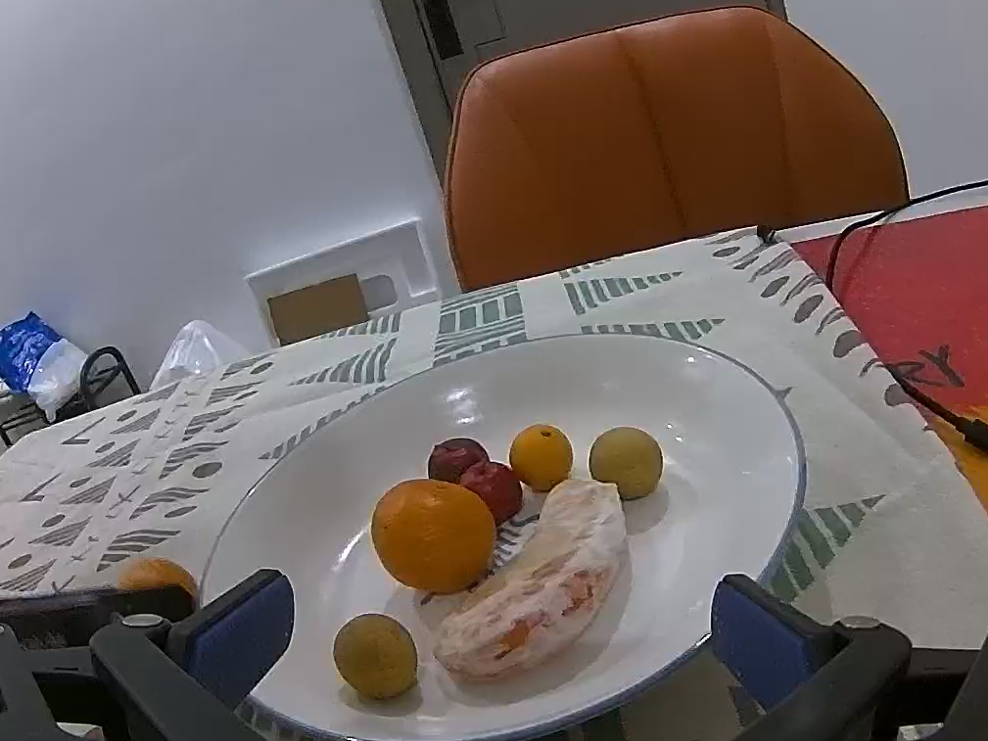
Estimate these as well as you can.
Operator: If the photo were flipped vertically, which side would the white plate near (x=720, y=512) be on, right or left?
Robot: Right
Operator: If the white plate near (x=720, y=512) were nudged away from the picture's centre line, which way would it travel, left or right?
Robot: Right
